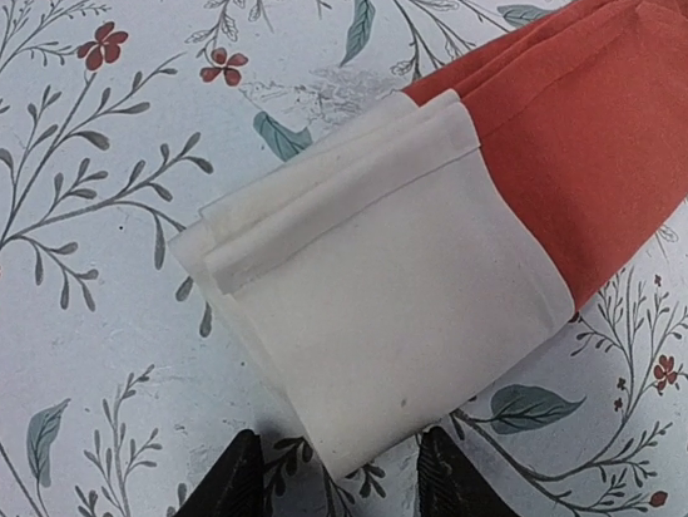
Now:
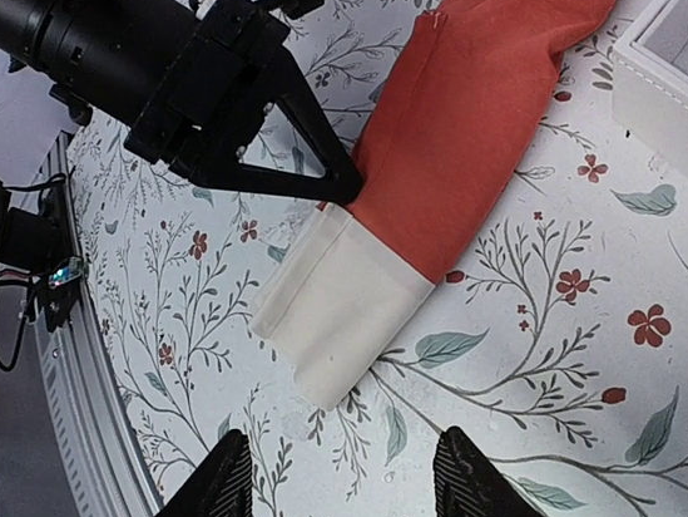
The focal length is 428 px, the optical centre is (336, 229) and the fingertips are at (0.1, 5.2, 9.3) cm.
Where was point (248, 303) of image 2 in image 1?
[173, 196]
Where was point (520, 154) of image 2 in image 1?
[673, 208]
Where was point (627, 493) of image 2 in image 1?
out of view
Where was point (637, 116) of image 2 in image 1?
out of view
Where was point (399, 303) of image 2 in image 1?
[523, 327]
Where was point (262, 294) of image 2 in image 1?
[241, 204]
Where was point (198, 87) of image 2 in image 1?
out of view
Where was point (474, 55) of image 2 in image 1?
[659, 69]
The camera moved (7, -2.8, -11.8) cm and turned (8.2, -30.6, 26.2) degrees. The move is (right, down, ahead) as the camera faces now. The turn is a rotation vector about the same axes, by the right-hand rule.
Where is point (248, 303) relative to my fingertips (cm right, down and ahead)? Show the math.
Match in image 1: (173, 196)
Lens distortion: small
Corrected for the turn = (173, 196) rotated by (-8.2, 30.6, -26.2) degrees = (418, 278)
Parallax in x = 418 − 248 = 170 px
Pixels from centre = 418 − 336 = 82 px
Depth = (focal length × move right − pixels from centre × move ahead) ÷ parallax = (428 × 7 − 82 × (-11.8)) ÷ 170 = (2996 − (-967.6)) ÷ 170 = 3963.6 ÷ 170 = 23.3 cm
Right of the camera ≈ -5.0 cm
Down from the camera ≈ 4.1 cm
From the fingertips = (right, down, depth) − fingertips = (-5.0, 4.1, 23.3) − (0.1, 5.2, 9.3) = (-5.1, -1.1, 14.0) cm
Would the fingertips close on that exact spot? no
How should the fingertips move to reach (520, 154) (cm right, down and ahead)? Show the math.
Match in image 1: (673, 208)
Lens distortion: too large to triangulate
Estimated depth ≈ 16.5 cm
Right of the camera ≈ 7.7 cm
Down from the camera ≈ -3.1 cm
From the fingertips = (right, down, depth) − fingertips = (7.7, -3.1, 16.5) − (0.1, 5.2, 9.3) = (7.6, -8.3, 7.2) cm
Would the fingertips close on that exact spot? no
